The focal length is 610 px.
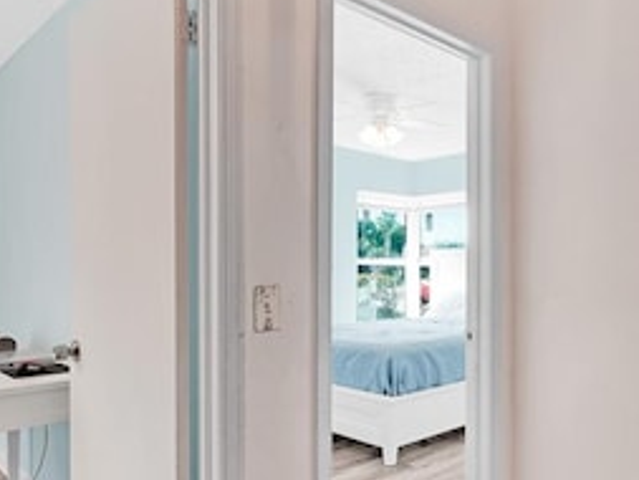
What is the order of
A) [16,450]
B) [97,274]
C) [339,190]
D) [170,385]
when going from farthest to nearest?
[339,190]
[16,450]
[97,274]
[170,385]

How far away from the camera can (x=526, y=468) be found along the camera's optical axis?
2.21m

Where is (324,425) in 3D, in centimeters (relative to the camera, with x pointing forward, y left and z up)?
(171, -4, -52)

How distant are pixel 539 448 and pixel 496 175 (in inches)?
41.6

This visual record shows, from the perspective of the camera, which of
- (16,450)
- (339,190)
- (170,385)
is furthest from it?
(339,190)

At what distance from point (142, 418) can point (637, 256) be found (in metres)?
1.56

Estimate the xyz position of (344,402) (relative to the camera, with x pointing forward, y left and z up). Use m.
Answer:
(3.75, -0.20, -1.00)

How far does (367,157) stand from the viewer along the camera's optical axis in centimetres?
664

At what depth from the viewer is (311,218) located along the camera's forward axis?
1.71 meters

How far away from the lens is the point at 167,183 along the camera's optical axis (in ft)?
5.31

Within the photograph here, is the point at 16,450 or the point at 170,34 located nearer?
the point at 170,34

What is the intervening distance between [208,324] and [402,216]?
223 inches

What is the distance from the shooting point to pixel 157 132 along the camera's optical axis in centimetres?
167

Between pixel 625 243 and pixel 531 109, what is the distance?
645 mm

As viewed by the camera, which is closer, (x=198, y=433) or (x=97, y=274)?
(x=198, y=433)

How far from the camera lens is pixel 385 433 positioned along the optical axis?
350 cm

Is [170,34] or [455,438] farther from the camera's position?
[455,438]

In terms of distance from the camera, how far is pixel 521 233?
2241mm

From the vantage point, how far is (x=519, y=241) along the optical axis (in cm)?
225

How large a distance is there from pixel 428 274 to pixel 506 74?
16.1 ft

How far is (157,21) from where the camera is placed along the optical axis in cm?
169

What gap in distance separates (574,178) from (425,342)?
199 cm

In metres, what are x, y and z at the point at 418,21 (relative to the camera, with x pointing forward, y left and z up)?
(1.99, -0.35, 0.72)
